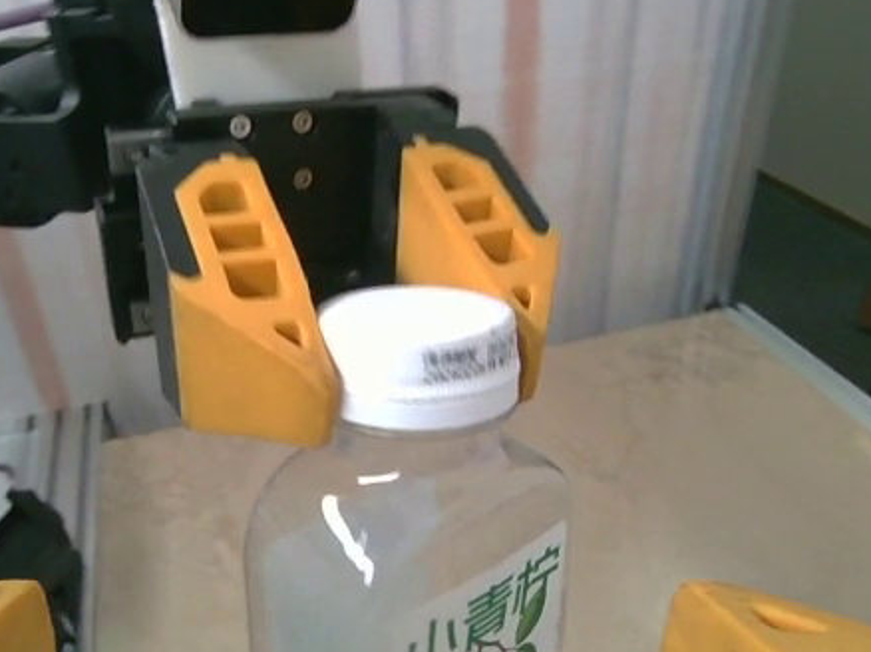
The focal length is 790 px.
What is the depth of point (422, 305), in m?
0.151
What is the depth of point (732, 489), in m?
0.674
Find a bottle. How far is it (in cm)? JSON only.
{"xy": [406, 637], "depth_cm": 14.2}
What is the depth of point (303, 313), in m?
0.148
